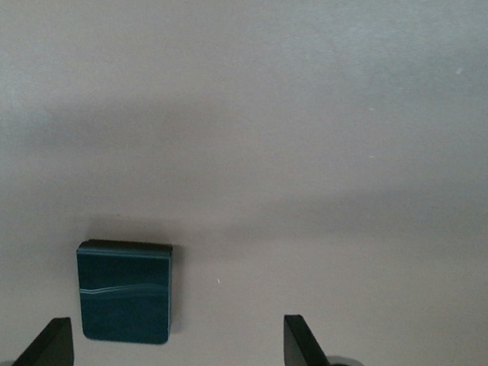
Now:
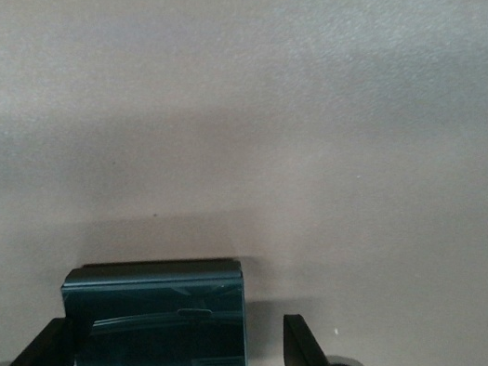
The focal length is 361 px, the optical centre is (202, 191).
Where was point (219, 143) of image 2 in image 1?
[152, 178]
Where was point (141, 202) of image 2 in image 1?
[112, 206]
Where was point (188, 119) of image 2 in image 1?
[135, 165]
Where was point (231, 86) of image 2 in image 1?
[157, 150]
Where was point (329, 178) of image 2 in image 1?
[210, 197]
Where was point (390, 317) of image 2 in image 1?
[249, 273]
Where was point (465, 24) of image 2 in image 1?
[274, 122]
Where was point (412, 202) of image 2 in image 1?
[255, 211]
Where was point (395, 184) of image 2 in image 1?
[245, 201]
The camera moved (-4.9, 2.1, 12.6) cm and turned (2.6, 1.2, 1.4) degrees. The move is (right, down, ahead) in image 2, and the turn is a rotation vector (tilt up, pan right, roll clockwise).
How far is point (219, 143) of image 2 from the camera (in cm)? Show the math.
Same point in image 1: (152, 178)
Lens distortion: small
Corrected for the turn = (152, 178) rotated by (-2.6, -1.2, -1.4) degrees = (144, 196)
Shift in x = 144 - 219 = -75 px
Pixels from centre = 144 - 202 = -58 px
Depth = (focal length * move right - pixels from centre * move ahead) / shift = (361 * (-4.9) - (-58) * 12.6) / (-75) = (-1768.9 - (-730.8)) / (-75) = -1038.1 / (-75) = 13.8 cm
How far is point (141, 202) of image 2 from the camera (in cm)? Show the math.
Same point in image 1: (112, 206)
Lens distortion: small
Corrected for the turn = (112, 206) rotated by (-2.6, -1.2, -1.4) degrees = (104, 225)
Shift in x = 104 - 141 = -37 px
Pixels from centre = 104 - 202 = -98 px
Depth = (focal length * move right - pixels from centre * move ahead) / shift = (361 * (-4.9) - (-98) * 12.6) / (-37) = (-1768.9 - (-1234.8)) / (-37) = -534.1 / (-37) = 14.4 cm
